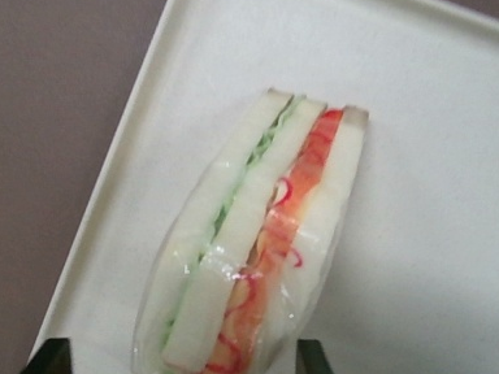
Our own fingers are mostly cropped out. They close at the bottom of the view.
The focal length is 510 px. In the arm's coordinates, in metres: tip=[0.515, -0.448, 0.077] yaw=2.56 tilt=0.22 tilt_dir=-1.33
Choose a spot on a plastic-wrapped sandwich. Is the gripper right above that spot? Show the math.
Plastic-wrapped sandwich: at (242, 265)
Where the gripper would land: (187, 356)
Error right in the image ~ 0.019 m
Error up in the image ~ 0.031 m
Image right, in the arm's axes = (cos(yaw), sin(yaw)) = (cos(2.56), sin(2.56)) = (-0.836, 0.549)
Image up, in the arm's axes = (-sin(yaw), cos(yaw)) = (-0.549, -0.836)
Move = error right * image right + error up * image up = 0.019 * (-0.836, 0.549) + 0.031 * (-0.549, -0.836) = (-0.033, -0.015) m
Target = tip + move = (0.515, -0.448) + (-0.033, -0.015) = (0.482, -0.463) m
Length of the move = sqrt((-0.033)**2 + (-0.015)**2) = 0.036 m
Lined up (within 0.02 m)? 0.036 >= 0.02, so no
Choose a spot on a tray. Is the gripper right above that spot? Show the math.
Tray: at (478, 299)
Where the gripper would land: (187, 356)
Error right in the image ~ 0.113 m
Error up in the image ~ 0.005 m
Image right, in the arm's axes = (cos(yaw), sin(yaw)) = (cos(2.56), sin(2.56)) = (-0.836, 0.549)
Image up, in the arm's axes = (-sin(yaw), cos(yaw)) = (-0.549, -0.836)
Move = error right * image right + error up * image up = 0.113 * (-0.836, 0.549) + 0.005 * (-0.549, -0.836) = (-0.097, 0.058) m
Target = tip + move = (0.515, -0.448) + (-0.097, 0.058) = (0.418, -0.390) m
Length of the move = sqrt((-0.097)**2 + 0.058**2) = 0.113 m
Lined up (within 0.02 m)? 0.113 >= 0.02, so no
